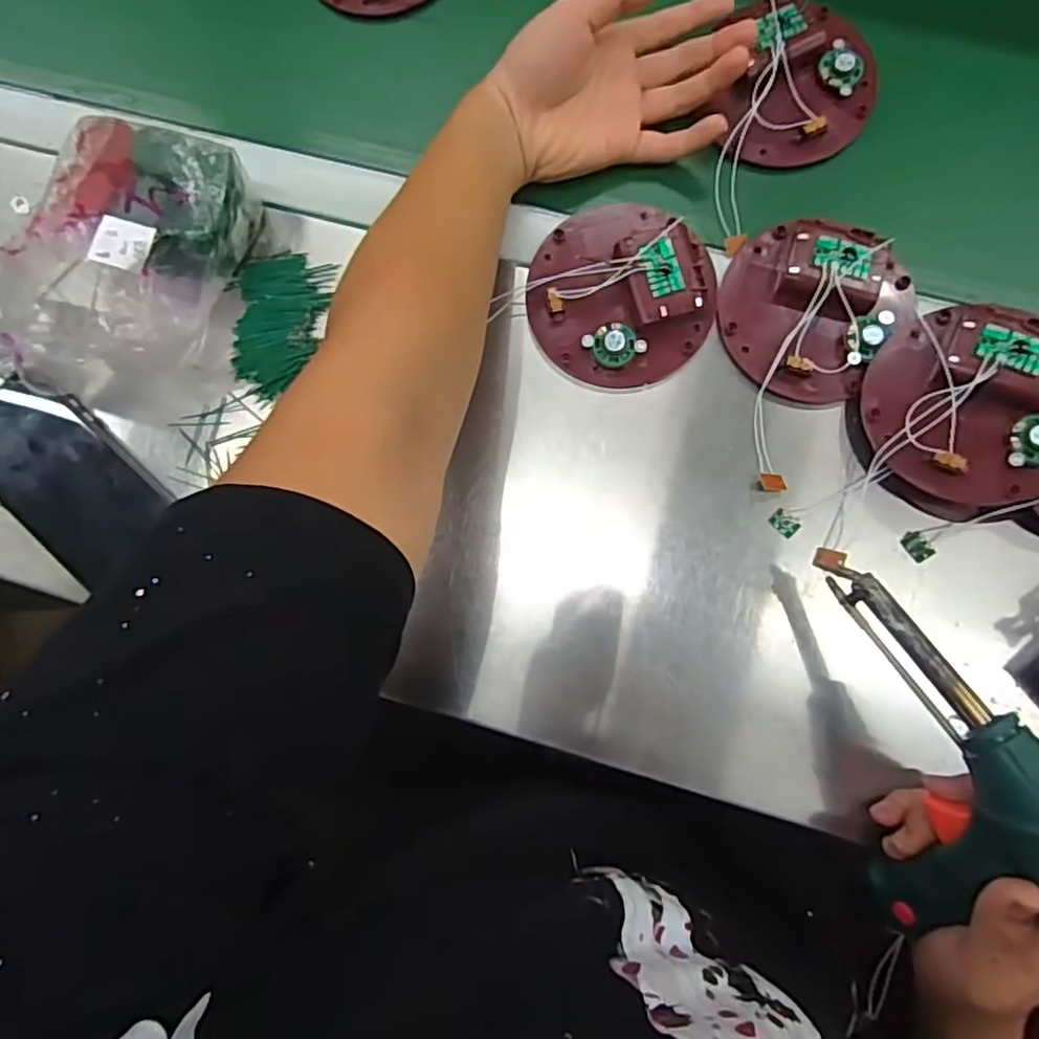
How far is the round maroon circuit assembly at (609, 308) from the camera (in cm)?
42.4
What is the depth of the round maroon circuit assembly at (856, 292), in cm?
41.5
